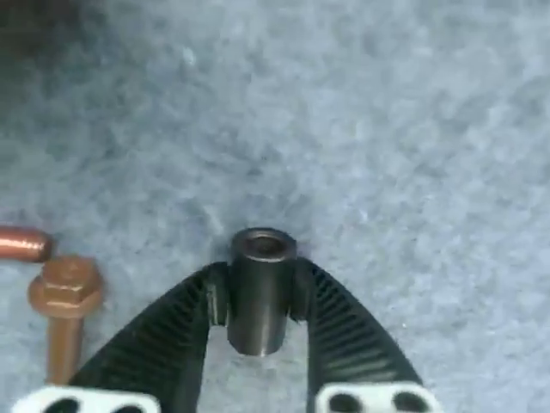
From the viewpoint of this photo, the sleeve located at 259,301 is 10.7 cm away.
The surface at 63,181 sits 11.0 cm from the camera.
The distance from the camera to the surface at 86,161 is 10.7 cm.
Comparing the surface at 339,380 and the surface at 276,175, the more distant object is the surface at 276,175.
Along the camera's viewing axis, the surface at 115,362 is 8.4 cm out.
